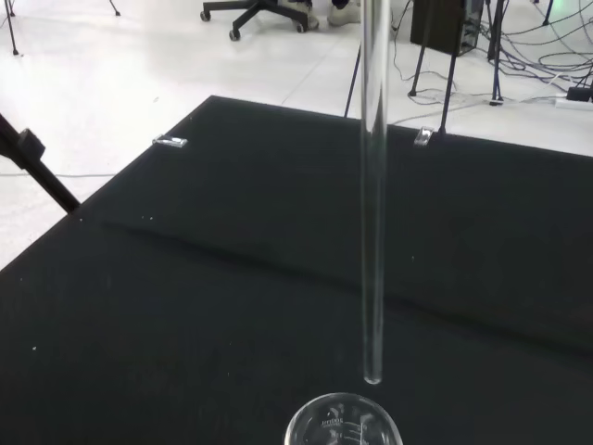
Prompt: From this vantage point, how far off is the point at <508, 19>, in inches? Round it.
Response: 118 in from the camera.

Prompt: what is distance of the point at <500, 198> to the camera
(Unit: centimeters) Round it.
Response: Somewhere near 67 cm.

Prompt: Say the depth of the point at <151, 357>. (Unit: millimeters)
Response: Around 496 mm.

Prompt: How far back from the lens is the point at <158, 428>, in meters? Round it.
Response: 0.44 m.

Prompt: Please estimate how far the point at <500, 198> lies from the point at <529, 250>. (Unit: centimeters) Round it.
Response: About 9 cm, straight-line.

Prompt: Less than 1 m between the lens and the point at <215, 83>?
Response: no

